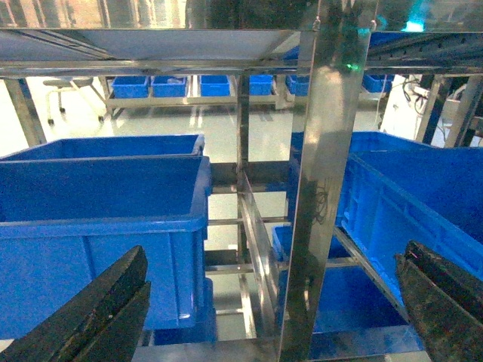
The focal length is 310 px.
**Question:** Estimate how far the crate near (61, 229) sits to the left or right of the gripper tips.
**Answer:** Left by 21.7 cm

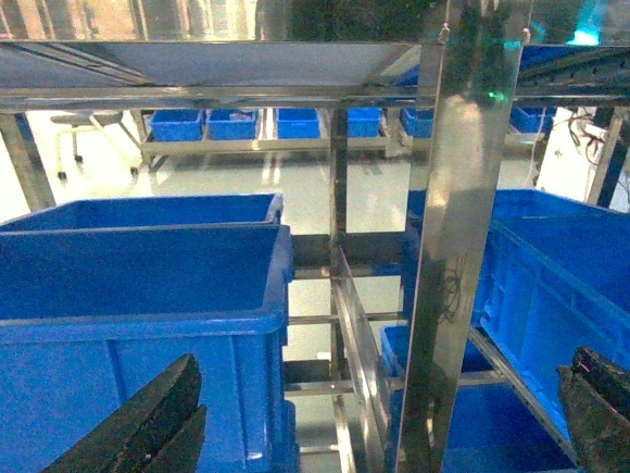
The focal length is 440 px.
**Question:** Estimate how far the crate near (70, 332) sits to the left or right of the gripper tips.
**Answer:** Left by 22.2 cm

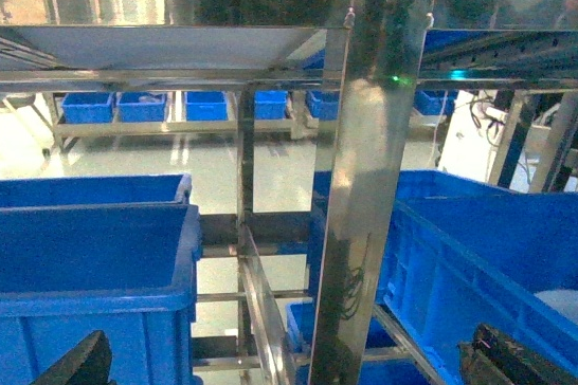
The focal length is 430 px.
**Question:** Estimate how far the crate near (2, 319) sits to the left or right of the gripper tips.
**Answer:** Left by 21.5 cm

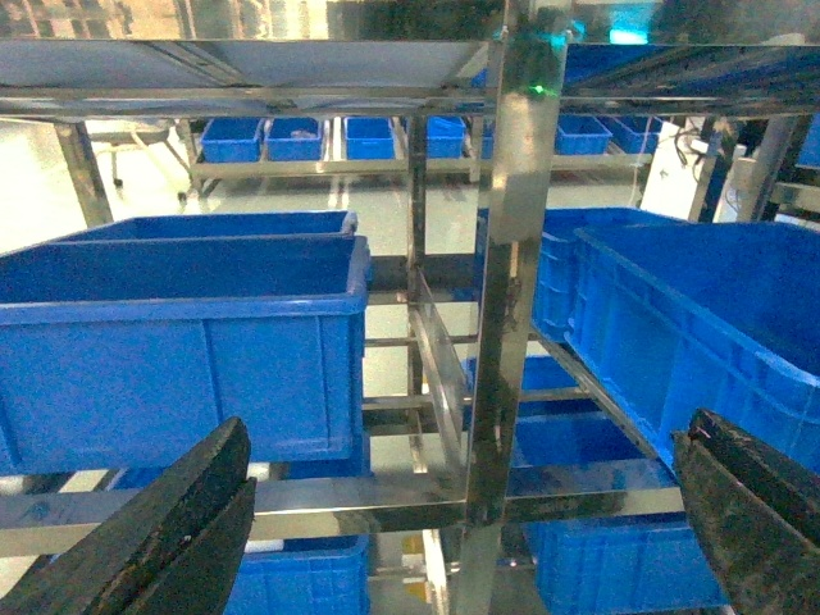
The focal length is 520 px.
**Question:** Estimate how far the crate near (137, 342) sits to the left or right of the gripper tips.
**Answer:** Left by 25.5 cm

